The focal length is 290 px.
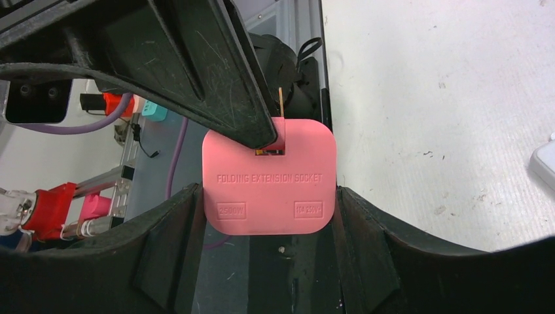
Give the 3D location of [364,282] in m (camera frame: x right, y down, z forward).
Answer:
(0.030, 0.042, 0.094)

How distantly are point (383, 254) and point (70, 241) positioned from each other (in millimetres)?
918

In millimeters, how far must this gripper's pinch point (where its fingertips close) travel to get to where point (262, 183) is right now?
15

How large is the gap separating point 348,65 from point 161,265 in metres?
0.393

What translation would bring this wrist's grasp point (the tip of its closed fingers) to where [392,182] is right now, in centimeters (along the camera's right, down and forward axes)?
(13.4, 1.1, 16.9)

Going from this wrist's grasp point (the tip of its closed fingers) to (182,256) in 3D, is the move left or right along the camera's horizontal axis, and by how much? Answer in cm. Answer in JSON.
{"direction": "left", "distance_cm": 3.1}

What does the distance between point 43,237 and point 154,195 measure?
1.485 ft

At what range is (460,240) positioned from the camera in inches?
10.38

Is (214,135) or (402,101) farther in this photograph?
(402,101)

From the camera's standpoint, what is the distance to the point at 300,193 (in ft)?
0.450

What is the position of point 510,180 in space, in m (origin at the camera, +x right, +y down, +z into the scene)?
(0.215, 0.022, 0.257)

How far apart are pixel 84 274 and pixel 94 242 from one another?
2.8 cm

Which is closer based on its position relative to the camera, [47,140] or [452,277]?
[452,277]

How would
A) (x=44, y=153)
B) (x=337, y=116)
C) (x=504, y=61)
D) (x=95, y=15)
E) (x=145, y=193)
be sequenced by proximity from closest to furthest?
(x=95, y=15) → (x=504, y=61) → (x=337, y=116) → (x=145, y=193) → (x=44, y=153)

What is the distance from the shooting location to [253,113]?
0.403 feet

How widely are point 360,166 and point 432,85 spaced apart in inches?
4.93

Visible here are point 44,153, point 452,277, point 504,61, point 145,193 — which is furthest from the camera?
point 44,153

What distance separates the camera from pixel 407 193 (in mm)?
305

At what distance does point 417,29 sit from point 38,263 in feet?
1.411

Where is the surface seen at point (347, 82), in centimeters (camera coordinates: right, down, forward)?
(10.2, -10.5, 40.3)

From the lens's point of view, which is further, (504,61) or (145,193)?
(145,193)

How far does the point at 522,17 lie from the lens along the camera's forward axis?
0.296 meters

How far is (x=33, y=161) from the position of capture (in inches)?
48.50

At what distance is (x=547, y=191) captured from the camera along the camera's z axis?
0.240 m

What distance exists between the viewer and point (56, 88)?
184 mm

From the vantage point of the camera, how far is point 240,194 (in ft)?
0.445

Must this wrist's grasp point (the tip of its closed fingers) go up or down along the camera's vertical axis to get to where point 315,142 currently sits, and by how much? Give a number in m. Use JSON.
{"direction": "up", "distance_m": 0.025}
